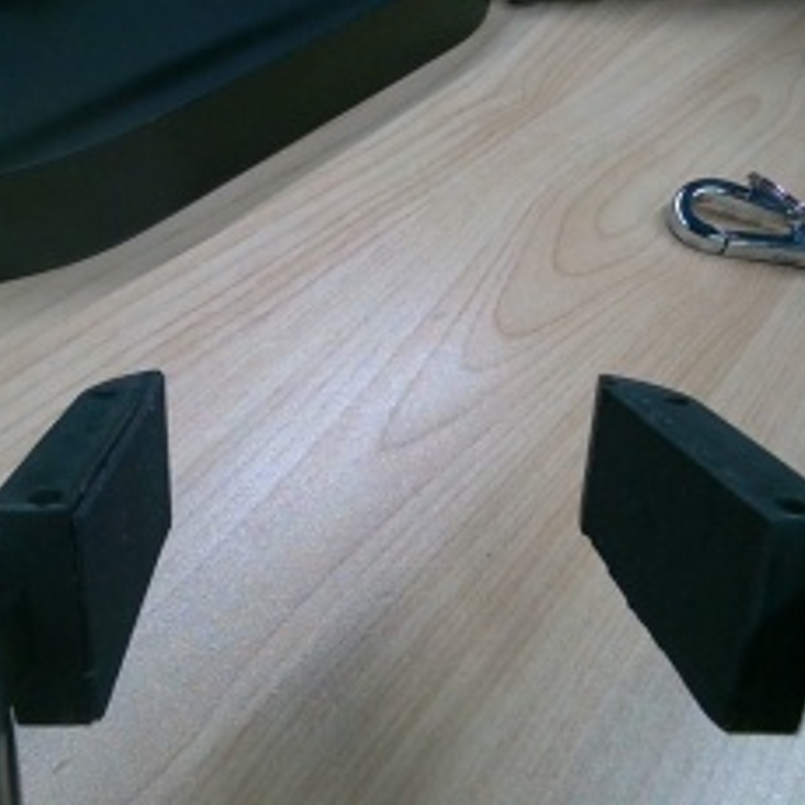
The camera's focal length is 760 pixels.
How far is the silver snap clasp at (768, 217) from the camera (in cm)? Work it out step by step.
Physical size ≈ 2.1 cm
Edge pixels: (761, 259), (775, 183)
Size in pixels = √((775 − 761)² + (259 − 183)²) = 77 px
Distance from the camera = focal length × physical size / size in pixels = 760 × 2.1 / 77 = 20.7 cm
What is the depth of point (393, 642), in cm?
13.5
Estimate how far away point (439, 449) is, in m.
0.162
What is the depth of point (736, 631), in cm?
7.0
